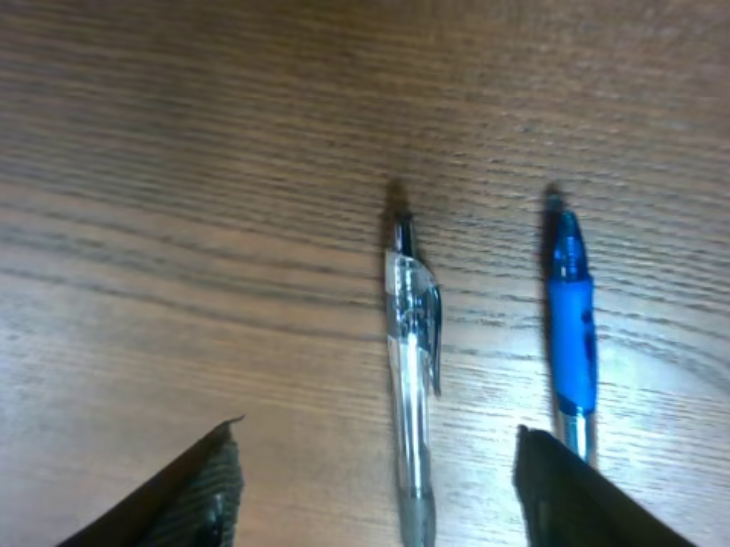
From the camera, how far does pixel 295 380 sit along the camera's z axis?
15.2 cm

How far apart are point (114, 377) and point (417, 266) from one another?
0.104 m

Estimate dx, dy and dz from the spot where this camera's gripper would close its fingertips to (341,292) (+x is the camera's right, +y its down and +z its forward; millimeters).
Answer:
(-10, -29, 44)

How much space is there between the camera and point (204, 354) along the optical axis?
15.2 centimetres

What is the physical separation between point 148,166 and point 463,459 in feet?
0.418

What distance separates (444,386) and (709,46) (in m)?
0.108

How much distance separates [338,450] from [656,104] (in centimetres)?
13.3

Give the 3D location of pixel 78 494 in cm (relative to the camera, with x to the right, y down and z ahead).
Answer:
(-10.4, 8.0, 18.1)

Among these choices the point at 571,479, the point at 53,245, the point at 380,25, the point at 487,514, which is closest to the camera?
the point at 571,479

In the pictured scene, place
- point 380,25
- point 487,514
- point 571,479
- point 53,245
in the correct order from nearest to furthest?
point 571,479 < point 380,25 < point 53,245 < point 487,514

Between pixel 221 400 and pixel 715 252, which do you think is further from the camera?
pixel 221 400

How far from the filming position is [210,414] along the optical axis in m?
0.160

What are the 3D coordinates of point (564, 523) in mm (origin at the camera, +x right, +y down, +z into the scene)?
(29, 37, 71)

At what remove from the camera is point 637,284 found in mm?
129

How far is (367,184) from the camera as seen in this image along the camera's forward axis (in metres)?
0.127

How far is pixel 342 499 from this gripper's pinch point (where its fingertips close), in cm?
8.7

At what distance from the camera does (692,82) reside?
0.110 m

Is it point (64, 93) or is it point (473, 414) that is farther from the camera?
point (473, 414)

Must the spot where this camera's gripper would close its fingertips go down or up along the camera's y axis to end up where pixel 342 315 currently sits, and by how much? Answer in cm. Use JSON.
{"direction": "up", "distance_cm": 2.3}

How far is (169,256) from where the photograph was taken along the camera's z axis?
0.460ft

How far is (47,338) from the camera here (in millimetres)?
155

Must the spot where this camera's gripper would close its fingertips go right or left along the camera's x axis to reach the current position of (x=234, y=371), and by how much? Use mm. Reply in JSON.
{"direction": "left", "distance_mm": 43}

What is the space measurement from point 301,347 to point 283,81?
7.4 cm

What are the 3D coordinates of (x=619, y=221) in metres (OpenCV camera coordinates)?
(0.065, -0.013, 0.124)

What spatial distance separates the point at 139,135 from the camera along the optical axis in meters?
0.128

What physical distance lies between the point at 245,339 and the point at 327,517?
0.074 meters
